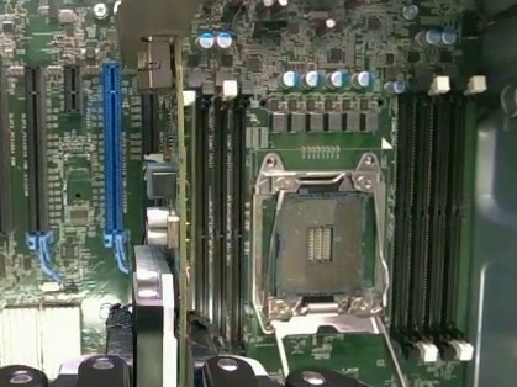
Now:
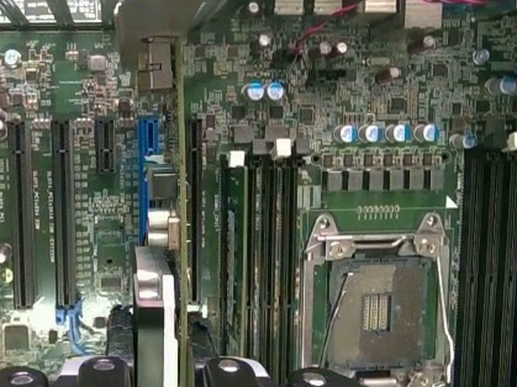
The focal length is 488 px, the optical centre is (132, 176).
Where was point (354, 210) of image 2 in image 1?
[299, 149]
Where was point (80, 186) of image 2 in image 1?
[51, 127]
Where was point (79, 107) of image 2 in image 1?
[50, 56]
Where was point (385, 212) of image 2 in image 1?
[327, 152]
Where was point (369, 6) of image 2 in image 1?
out of view
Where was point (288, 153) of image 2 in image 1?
[234, 93]
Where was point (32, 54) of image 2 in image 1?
[8, 9]
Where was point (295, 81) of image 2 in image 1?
[243, 33]
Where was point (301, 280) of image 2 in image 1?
[251, 213]
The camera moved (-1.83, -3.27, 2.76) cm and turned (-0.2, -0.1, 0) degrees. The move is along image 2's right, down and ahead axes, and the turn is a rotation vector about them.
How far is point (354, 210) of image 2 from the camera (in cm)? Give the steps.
Match in image 1: (299, 149)
Lens distortion: small
With the camera's turn undone = (299, 149) rotated by (0.2, 0.1, 0) degrees = (300, 147)
Disparity in y = 147 - 210 = -63 px
Pixels from centre = 147 - 176 = -29 px
Depth = (focal length * move down - pixels from centre * move ahead) / disparity = (488 * (-3.27) - (-29) * 2.76) / (-63) = (-1595.76 - (-80.04)) / (-63) = -1515.72 / (-63) = 24.1 cm
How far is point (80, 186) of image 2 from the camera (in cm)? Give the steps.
Match in image 1: (51, 127)
Lens distortion: small
With the camera's turn undone = (51, 127) rotated by (0.2, 0.1, 0) degrees = (52, 125)
Disparity in y = 125 - 186 = -61 px
Pixels from centre = 125 - 176 = -51 px
Depth = (focal length * move down - pixels from centre * move ahead) / disparity = (488 * (-3.27) - (-51) * 2.76) / (-61) = (-1595.76 - (-140.76)) / (-61) = -1455 / (-61) = 23.9 cm
